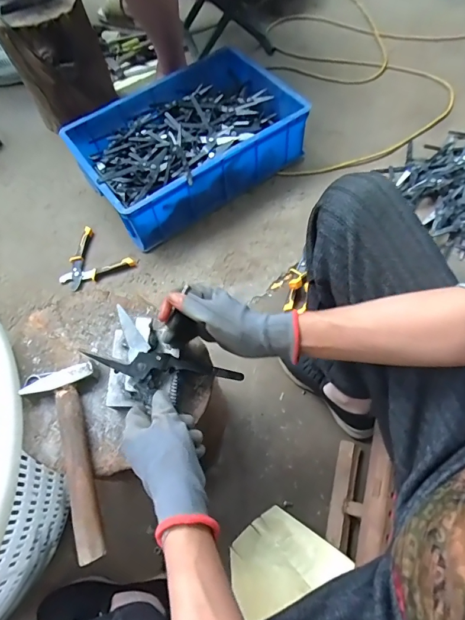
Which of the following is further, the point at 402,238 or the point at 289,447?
the point at 289,447

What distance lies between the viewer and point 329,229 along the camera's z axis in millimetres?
417

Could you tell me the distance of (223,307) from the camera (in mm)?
409

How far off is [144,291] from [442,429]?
2.201 ft

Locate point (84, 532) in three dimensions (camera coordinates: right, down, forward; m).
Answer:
(-0.154, 0.232, 0.406)

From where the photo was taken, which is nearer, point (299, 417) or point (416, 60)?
point (299, 417)

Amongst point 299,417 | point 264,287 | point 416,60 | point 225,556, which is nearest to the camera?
point 225,556

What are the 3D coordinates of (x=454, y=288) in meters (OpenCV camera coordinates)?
(0.204, -0.019, 0.358)

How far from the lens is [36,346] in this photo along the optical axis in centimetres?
51.3

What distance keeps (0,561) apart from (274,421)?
46.7 centimetres

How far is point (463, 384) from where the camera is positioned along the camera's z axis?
387mm

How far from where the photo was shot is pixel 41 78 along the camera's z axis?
0.995m

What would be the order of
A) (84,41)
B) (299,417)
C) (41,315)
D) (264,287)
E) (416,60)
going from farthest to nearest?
(416,60), (84,41), (264,287), (299,417), (41,315)

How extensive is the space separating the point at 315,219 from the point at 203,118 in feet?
2.085

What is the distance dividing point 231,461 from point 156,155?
0.692 meters

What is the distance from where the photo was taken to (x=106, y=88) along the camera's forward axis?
3.609 ft

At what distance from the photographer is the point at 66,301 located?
53.8 centimetres

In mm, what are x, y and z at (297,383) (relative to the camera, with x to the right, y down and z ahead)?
(130, 146, 773)

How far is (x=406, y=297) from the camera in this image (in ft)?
1.231

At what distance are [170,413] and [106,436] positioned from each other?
121mm

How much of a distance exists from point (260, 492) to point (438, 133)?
98.0 centimetres

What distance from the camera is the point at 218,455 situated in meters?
0.736

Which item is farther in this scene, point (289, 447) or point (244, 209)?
point (244, 209)
